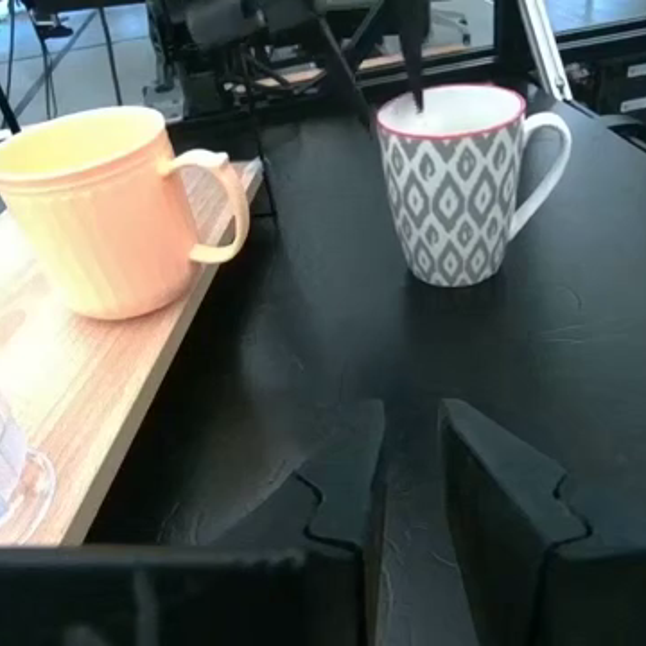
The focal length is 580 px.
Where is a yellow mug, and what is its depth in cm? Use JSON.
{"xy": [106, 207], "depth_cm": 26.5}
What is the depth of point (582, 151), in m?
0.510
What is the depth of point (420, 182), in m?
0.326
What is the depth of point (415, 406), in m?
0.301
